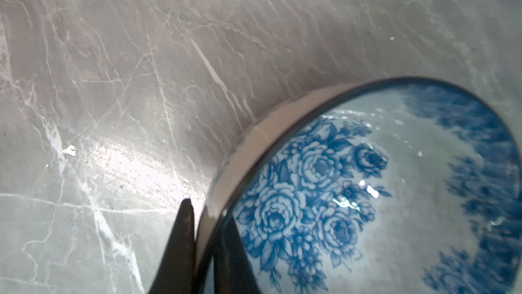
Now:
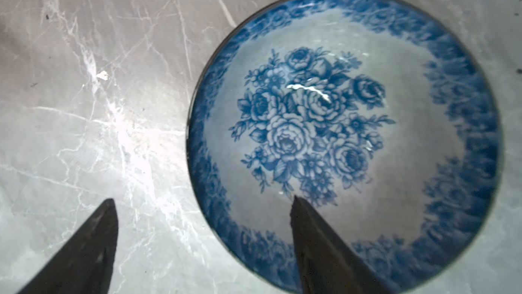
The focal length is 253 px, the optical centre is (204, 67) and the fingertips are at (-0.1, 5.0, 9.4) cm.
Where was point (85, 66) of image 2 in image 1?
[48, 142]
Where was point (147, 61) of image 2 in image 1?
[121, 130]
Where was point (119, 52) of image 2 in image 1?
[88, 121]
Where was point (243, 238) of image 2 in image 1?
out of view
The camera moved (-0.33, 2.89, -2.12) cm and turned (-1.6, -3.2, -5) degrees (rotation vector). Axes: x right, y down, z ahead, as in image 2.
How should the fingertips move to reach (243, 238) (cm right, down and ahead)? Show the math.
Match in image 1: out of view, so can't triangulate
Depth by eye ~ 11.3 cm
Right of the camera ~ 1.8 cm
Down from the camera ~ 7.2 cm
Offset = (right, down, depth) - fingertips = (1.8, 7.2, 11.3) - (-0.1, 5.0, 9.4) = (1.9, 2.2, 1.9) cm
Is that point where the fingertips would close? no
